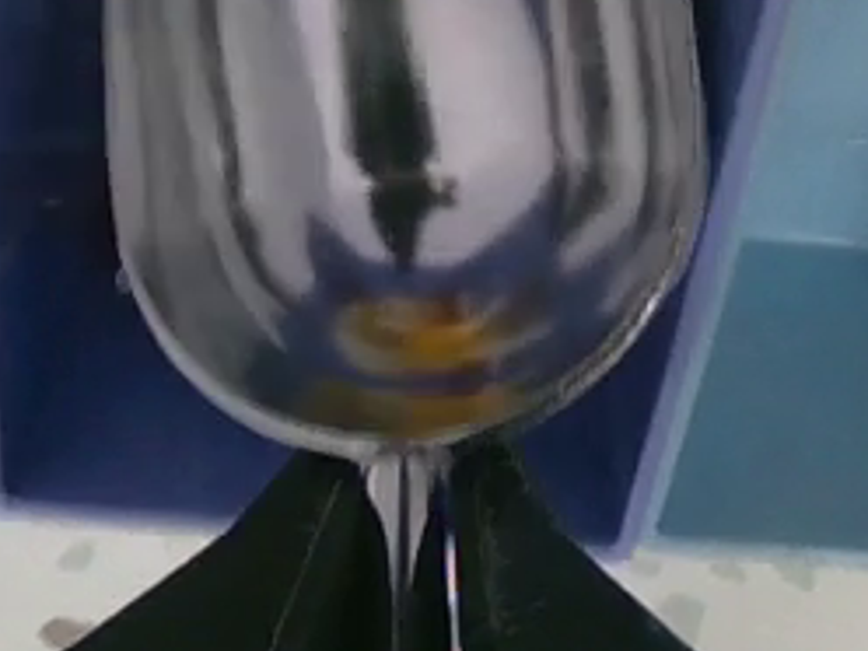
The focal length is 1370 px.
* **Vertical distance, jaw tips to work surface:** 7.3 cm
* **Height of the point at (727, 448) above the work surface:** 5.3 cm
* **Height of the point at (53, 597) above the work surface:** 0.0 cm
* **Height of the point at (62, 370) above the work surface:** 5.9 cm
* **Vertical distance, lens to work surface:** 18.7 cm
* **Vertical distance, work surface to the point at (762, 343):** 3.0 cm
